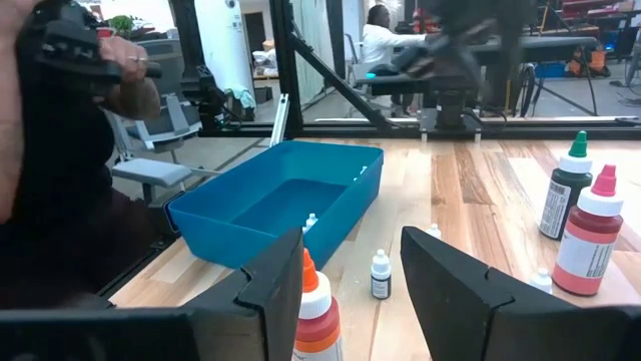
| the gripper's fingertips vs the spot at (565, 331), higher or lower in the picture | higher |
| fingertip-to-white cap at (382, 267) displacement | right by 5 centimeters; down by 12 centimeters; forward by 16 centimeters |
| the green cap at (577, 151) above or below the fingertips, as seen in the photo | above |
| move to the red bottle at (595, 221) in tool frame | right by 21 centimeters; down by 7 centimeters; forward by 14 centimeters |
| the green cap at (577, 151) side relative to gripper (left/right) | right |
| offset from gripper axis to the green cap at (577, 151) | right by 25 centimeters; down by 3 centimeters |
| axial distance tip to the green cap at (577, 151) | 22 centimeters |
